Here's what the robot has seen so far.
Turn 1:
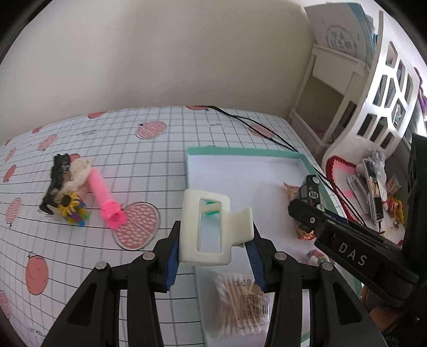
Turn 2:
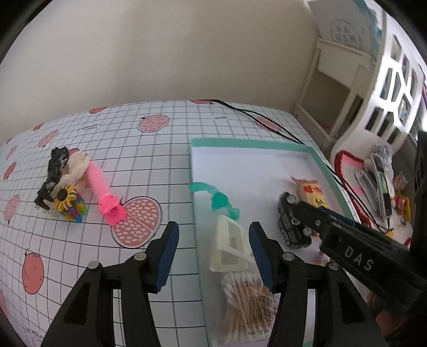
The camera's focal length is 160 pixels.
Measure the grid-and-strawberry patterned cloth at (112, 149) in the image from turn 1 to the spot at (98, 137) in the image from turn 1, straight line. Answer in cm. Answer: 6.9 centimeters.
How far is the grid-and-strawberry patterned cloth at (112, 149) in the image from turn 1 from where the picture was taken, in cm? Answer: 26.2 centimeters.
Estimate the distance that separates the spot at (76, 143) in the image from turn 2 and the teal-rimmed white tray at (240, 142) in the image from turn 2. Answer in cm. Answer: 32.5 centimeters.
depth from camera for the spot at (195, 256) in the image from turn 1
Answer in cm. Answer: 9.2 centimeters.
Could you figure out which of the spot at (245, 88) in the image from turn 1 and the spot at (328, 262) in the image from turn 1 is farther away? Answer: The spot at (245, 88) in the image from turn 1.
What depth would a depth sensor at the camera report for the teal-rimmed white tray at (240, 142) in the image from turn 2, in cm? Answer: 24.7 centimeters.
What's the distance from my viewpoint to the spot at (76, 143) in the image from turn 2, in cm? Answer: 24.3 centimeters.
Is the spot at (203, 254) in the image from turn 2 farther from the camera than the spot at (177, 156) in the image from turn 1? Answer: No.
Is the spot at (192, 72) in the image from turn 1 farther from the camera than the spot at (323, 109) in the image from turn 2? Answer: No.
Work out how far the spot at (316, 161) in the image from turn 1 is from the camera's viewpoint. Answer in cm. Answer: 40.3 centimeters.
